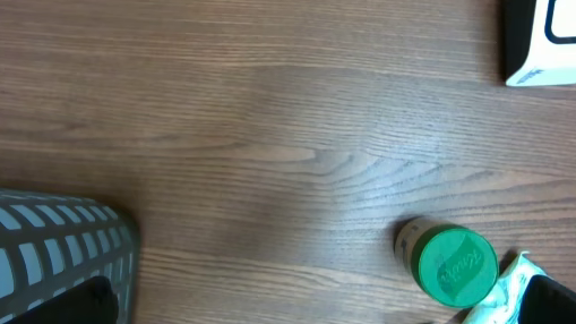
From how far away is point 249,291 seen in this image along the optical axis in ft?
1.266

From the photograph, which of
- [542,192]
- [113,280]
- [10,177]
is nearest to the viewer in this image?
[113,280]

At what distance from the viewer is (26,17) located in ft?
1.354

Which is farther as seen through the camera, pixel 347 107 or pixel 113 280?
pixel 347 107

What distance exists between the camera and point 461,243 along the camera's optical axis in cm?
29.3

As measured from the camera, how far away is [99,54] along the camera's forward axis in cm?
40.5

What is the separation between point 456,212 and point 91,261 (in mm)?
337

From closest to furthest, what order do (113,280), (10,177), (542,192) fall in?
(113,280), (542,192), (10,177)

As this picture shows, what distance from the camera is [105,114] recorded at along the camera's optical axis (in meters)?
0.402

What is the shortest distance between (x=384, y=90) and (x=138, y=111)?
0.263 m

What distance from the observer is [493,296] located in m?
0.342

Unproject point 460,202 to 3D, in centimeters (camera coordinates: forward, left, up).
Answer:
(37.7, -17.9, -4.2)

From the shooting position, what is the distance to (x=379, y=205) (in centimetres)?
38.1

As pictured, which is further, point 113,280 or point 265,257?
point 265,257

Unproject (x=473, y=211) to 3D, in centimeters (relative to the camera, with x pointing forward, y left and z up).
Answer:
(37.5, -19.3, -5.1)

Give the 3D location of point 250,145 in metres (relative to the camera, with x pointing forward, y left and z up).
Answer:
(0.391, 0.039, 0.017)

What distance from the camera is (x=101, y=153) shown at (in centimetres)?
40.1

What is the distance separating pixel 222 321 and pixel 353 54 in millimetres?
313

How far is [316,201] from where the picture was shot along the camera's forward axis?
1.264 ft

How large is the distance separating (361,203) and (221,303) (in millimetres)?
182

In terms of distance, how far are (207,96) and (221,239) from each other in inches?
6.00

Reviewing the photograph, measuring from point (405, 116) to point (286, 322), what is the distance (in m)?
0.249
